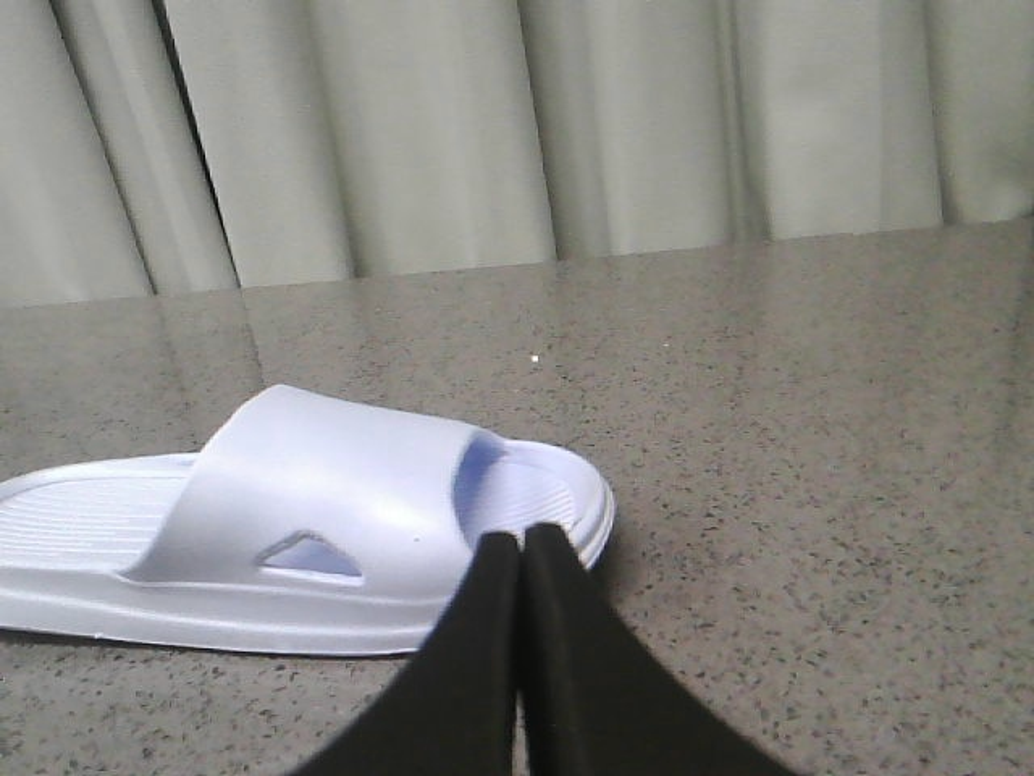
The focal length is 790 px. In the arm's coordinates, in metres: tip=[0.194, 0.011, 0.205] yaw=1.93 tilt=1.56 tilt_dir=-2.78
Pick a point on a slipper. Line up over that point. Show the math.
Slipper: at (307, 518)
Spot straight below the gripper: below the image
Gap right in the image ≈ -0.068 m
Gap up in the image ≈ 0.104 m
Image right, in the arm's axes = (cos(yaw), sin(yaw)) = (cos(1.93), sin(1.93)) = (-0.352, 0.936)
Image up, in the arm's axes = (-sin(yaw), cos(yaw)) = (-0.936, -0.352)
Move = gap right * image right + gap up * image up = -0.068 * (-0.352, 0.936) + 0.104 * (-0.936, -0.352) = (-0.073, -0.100) m
New position = tip + move = (0.194, 0.011) + (-0.073, -0.100) = (0.121, -0.089) m
Length of the move = sqrt((-0.073)^2 + (-0.100)^2) = 0.124 m
Lined up to begin with (within 0.02 m)? 0.124 >= 0.02, so no
